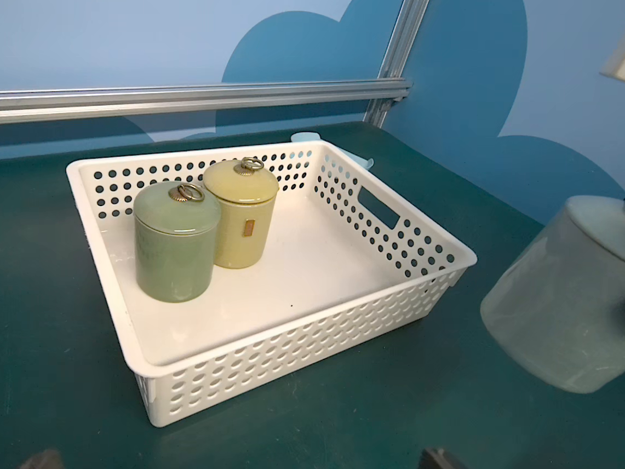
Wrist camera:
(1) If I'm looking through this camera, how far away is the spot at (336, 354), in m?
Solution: 0.35 meters
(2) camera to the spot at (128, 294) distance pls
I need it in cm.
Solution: 32 centimeters
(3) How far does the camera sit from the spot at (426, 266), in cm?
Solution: 43 centimeters
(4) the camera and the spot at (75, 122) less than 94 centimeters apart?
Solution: yes
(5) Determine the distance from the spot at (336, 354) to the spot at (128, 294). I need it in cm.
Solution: 20 centimeters
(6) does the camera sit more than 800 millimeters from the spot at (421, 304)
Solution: no
